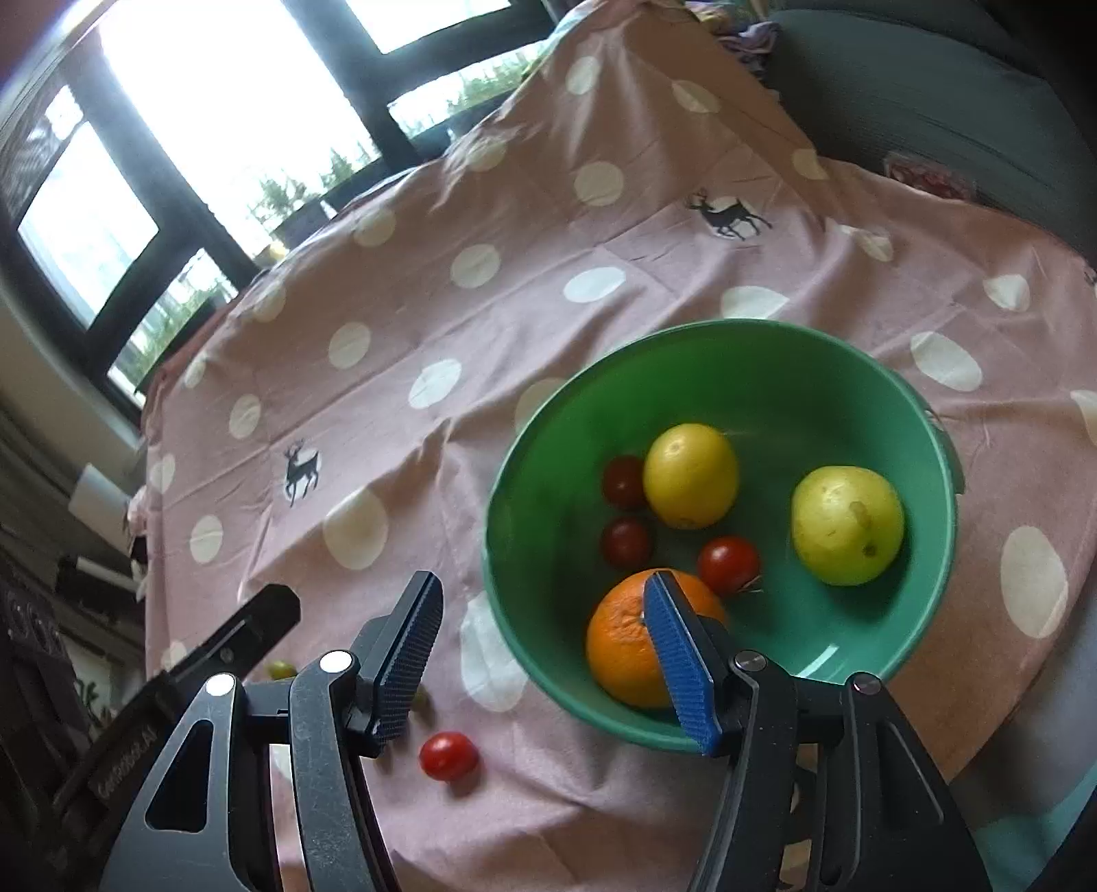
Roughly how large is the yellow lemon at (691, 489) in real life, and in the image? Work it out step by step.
Real size ≈ 5.4 cm
Opposite edges: (691, 423), (691, 529)
Size in pixels = 529 - 423 = 106 px
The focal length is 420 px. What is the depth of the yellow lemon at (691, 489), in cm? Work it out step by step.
Distance = focal length * real size / size in pixels = 420 * 5.4 / 106 = 21.4 cm
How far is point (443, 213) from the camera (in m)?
0.51
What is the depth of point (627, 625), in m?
0.16
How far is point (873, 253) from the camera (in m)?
0.29
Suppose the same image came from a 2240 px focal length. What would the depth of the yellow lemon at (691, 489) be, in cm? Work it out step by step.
Distance = focal length * real size / size in pixels = 2240 * 5.4 / 106 = 114.1 cm
